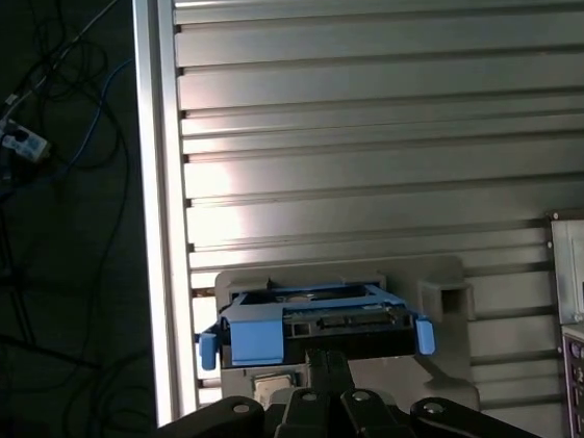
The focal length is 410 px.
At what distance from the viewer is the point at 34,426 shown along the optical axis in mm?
1178

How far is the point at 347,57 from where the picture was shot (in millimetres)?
373

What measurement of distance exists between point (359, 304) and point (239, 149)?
0.192m

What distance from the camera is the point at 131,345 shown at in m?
1.182

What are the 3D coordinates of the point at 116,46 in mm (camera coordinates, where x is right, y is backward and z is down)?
(-518, -1203, -509)

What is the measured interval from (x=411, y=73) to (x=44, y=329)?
48.45 inches

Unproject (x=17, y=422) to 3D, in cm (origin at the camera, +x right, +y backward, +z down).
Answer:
(-77.9, -117.7, 57.8)

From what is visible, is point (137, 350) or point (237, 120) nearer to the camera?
point (237, 120)

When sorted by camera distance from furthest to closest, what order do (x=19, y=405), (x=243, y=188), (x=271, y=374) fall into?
(x=19, y=405) → (x=243, y=188) → (x=271, y=374)

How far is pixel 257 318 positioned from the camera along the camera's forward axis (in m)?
0.214

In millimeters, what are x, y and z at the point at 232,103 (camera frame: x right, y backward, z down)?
(-53, -371, -104)

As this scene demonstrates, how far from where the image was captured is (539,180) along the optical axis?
14.61 inches

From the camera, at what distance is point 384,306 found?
23.2cm

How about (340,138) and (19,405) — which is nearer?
(340,138)

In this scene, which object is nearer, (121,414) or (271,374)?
(271,374)

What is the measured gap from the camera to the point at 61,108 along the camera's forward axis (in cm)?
119.6

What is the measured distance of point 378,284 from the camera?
32.9 cm

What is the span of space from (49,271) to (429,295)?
3.839 feet

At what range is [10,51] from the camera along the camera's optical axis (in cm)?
119.4

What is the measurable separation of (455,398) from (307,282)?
0.162 meters

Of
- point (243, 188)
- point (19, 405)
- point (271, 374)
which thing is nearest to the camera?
point (271, 374)

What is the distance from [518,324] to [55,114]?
1281mm

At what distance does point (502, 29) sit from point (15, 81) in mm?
1314
